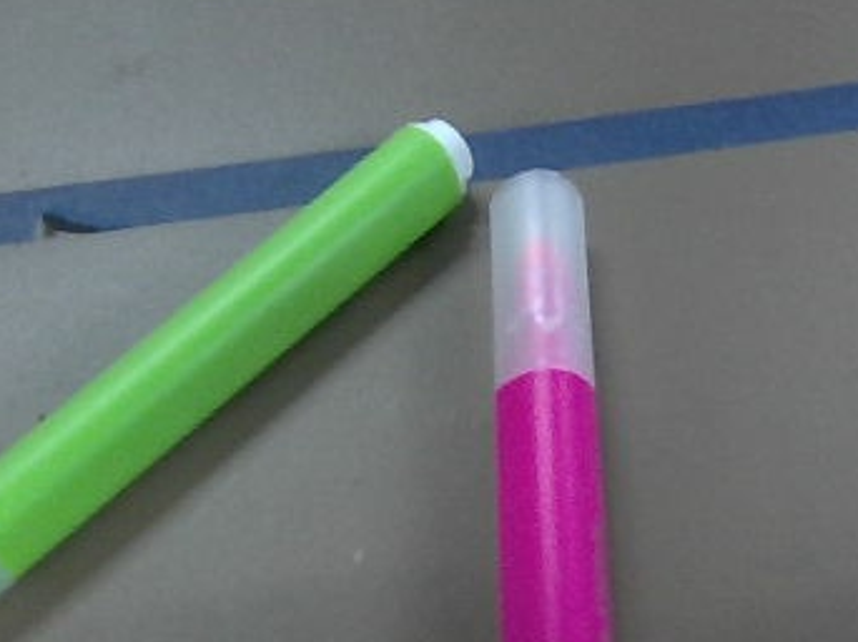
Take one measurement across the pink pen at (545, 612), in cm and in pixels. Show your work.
Real size ≈ 1.5 cm
Endpoints: (503, 615), (608, 609)
Size in the image = sqrt((608 - 503)^2 + (615 - 609)^2) = 105 px
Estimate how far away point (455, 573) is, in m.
0.178
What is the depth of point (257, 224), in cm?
19.9
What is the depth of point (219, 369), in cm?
17.6
